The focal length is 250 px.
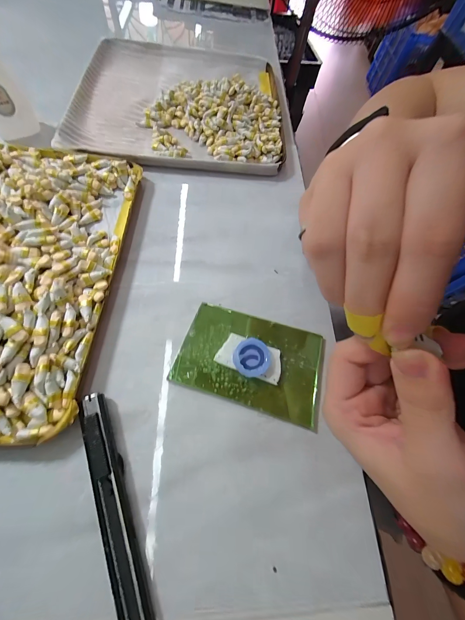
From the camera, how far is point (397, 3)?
1.499ft

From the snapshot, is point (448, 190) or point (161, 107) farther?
point (161, 107)

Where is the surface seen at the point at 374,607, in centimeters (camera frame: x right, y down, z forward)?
(7.7, 16.1, 14.3)

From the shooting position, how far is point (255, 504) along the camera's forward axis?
0.158 meters

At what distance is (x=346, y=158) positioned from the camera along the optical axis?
102 millimetres

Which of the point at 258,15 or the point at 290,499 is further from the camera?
the point at 258,15

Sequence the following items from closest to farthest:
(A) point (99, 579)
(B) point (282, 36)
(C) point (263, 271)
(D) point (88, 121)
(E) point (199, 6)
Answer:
1. (A) point (99, 579)
2. (C) point (263, 271)
3. (D) point (88, 121)
4. (E) point (199, 6)
5. (B) point (282, 36)

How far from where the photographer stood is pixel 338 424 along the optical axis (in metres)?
0.143

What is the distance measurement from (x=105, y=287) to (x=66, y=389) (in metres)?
0.073

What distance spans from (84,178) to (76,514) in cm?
25.3

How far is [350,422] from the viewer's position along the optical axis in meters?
0.139

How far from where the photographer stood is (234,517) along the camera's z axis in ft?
0.508

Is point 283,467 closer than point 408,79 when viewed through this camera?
Yes

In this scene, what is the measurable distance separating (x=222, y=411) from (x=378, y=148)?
0.551ft

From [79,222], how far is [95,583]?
0.239 metres

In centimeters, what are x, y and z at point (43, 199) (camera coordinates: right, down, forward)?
(-15.8, -9.3, 20.6)

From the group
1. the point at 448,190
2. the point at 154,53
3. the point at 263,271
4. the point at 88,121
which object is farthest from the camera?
the point at 154,53

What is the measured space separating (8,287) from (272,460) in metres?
0.205

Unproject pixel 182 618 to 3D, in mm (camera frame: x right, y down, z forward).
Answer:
(-25, 156, 135)

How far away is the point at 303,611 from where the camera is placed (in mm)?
140

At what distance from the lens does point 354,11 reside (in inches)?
18.45

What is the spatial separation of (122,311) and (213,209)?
0.438 feet

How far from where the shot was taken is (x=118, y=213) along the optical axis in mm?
229
